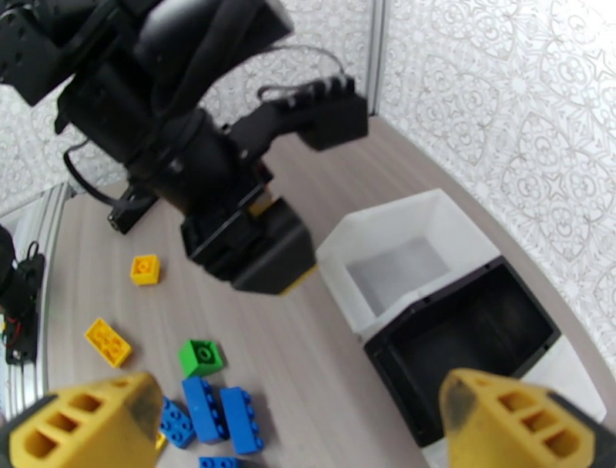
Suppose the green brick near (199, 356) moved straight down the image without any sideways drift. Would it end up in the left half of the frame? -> yes
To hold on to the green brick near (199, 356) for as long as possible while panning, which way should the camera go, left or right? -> left
